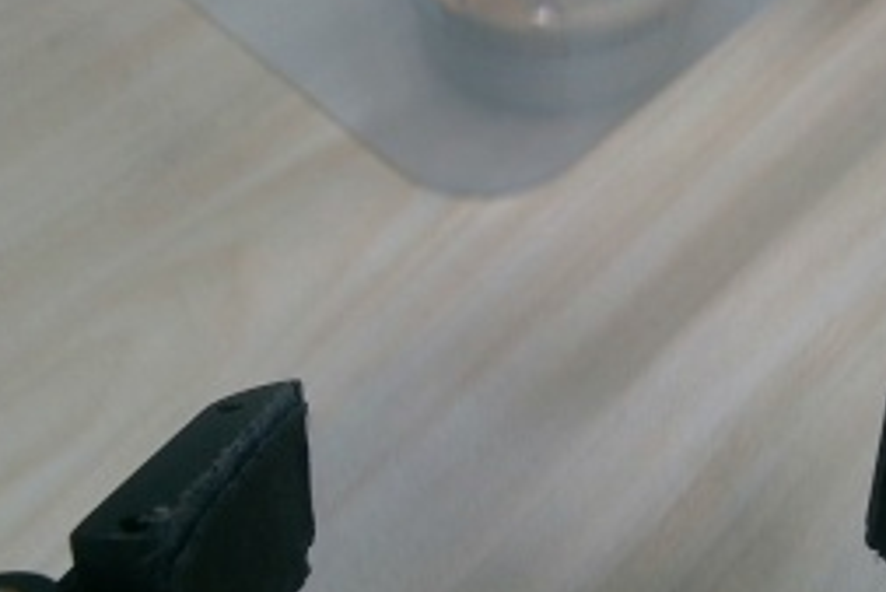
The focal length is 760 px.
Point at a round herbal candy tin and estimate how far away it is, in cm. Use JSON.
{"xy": [555, 33], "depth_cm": 19.5}
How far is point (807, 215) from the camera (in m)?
0.168
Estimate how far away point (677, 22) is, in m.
0.195
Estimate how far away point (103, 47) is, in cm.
20.0
